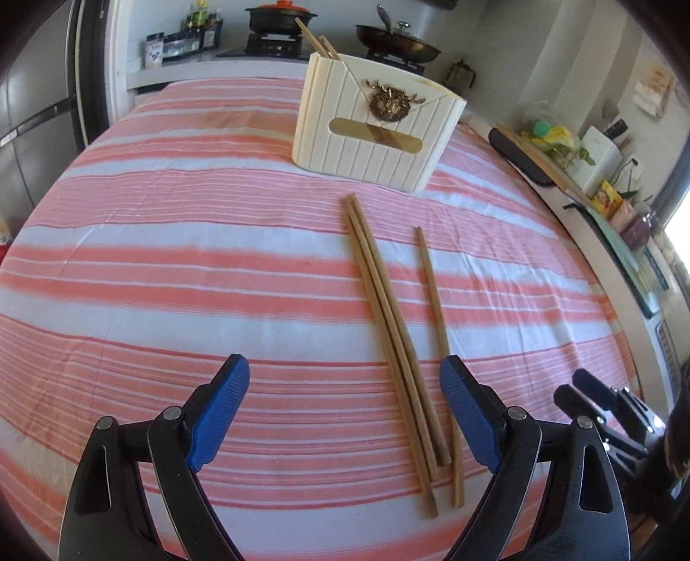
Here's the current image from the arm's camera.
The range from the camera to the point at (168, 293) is 15 cm.
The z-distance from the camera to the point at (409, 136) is 23 cm.
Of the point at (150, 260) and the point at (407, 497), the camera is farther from the point at (150, 260).
